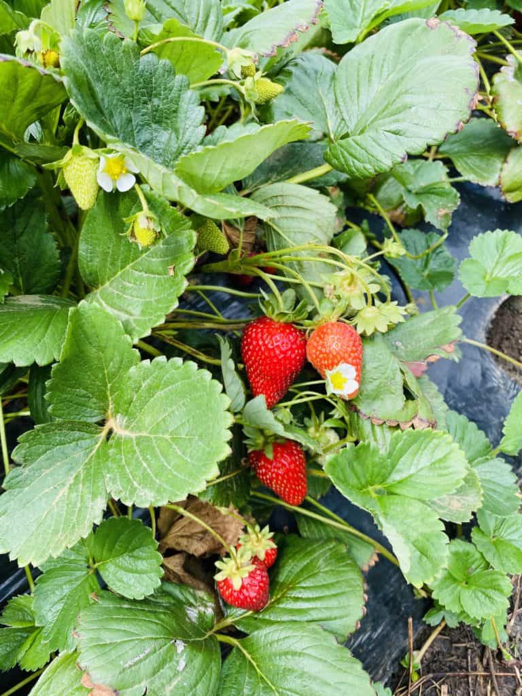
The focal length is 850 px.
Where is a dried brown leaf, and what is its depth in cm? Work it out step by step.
Location: (197, 533)
Endpoints: (162, 535), (242, 526)
Apparent size = sqrt((242 - 162)^2 + (535 - 526)^2) = 81 px
Real size: about 4.1 cm
Depth = focal length * real size / apparent size = 850 * 4.1 / 81 = 43.0 cm
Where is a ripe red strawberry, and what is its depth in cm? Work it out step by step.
Location: (272, 357)
Endpoints: (270, 408), (272, 319)
Apparent size = sqrt((272 - 270)^2 + (408 - 319)^2) = 89 px
Real size: about 4.1 cm
Depth = focal length * real size / apparent size = 850 * 4.1 / 89 = 39.2 cm
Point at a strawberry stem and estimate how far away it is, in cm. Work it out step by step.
Location: (329, 521)
Endpoints: (253, 491), (397, 560)
Apparent size = sqrt((397 - 253)^2 + (560 - 491)^2) = 160 px
Real size: about 8.5 cm
Depth = focal length * real size / apparent size = 850 * 8.5 / 160 = 45.2 cm
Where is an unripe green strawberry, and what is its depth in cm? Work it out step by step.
Location: (82, 179)
Endpoints: (78, 154), (87, 209)
Apparent size = sqrt((87 - 78)^2 + (209 - 154)^2) = 56 px
Real size: about 2.1 cm
Depth = focal length * real size / apparent size = 850 * 2.1 / 56 = 31.9 cm
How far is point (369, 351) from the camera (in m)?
0.40
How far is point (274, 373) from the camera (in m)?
0.39
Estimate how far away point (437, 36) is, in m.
0.38
